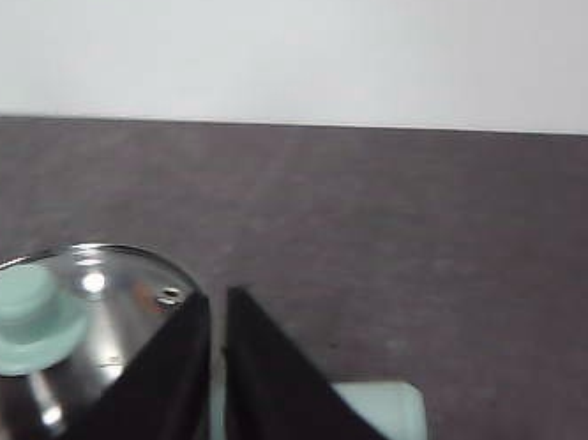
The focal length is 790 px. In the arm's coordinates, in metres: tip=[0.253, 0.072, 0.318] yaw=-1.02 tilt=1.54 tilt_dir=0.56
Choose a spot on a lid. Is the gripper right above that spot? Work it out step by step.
Lid: at (32, 368)
Where the gripper would land: below the image
Error right in the image: about -0.104 m
Error up in the image: about 0.163 m
Image right, in the arm's axes = (cos(yaw), sin(yaw)) = (cos(-1.02), sin(-1.02)) = (0.523, -0.852)
Image up, in the arm's axes = (-sin(yaw), cos(yaw)) = (0.852, 0.523)
Move = error right * image right + error up * image up = -0.104 * (0.523, -0.852) + 0.163 * (0.852, 0.523) = (0.084, 0.174) m
Goal = tip + move = (0.253, 0.072) + (0.084, 0.174) = (0.337, 0.246) m
Distance to move = sqrt(0.084^2 + 0.174^2) = 0.193 m
Lined up (within 0.02 m)? 0.193 >= 0.02, so no
